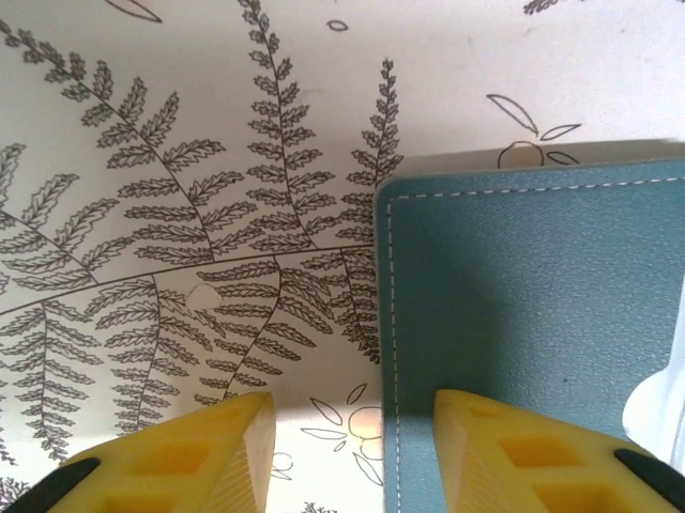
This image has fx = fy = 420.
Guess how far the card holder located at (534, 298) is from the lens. 3.4 in
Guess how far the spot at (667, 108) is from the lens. 3.0 in
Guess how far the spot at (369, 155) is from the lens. 3.0 in
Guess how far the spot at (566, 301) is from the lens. 3.4 in
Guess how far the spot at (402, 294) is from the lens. 3.3 in
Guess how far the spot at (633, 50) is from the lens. 2.8 in
